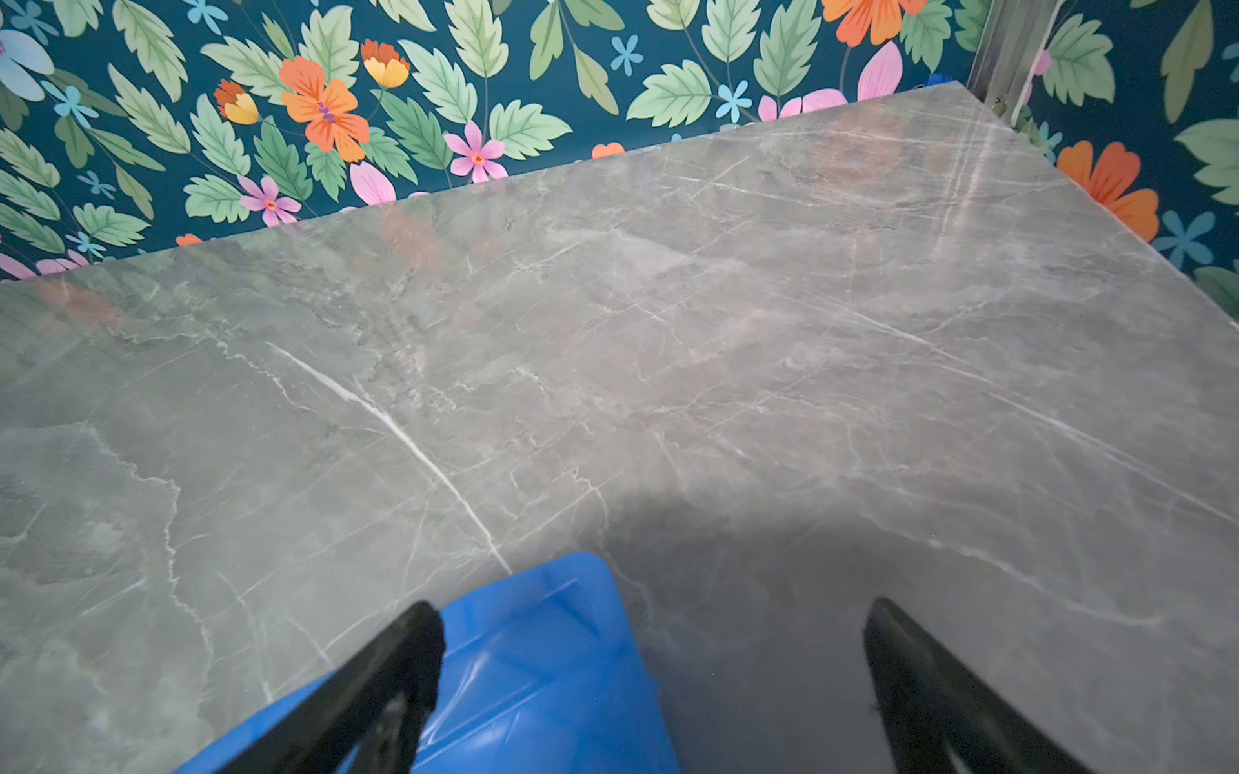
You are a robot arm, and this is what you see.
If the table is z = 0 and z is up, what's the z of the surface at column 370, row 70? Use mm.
93

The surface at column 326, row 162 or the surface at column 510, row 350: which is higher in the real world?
surface at column 326, row 162

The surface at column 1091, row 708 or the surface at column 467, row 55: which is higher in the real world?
surface at column 467, row 55

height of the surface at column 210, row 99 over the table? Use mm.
101

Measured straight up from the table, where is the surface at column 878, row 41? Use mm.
35

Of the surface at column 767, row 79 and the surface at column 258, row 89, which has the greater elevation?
surface at column 258, row 89

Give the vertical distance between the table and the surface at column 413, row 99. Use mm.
67

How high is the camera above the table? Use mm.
175

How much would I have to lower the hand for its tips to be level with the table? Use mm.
72

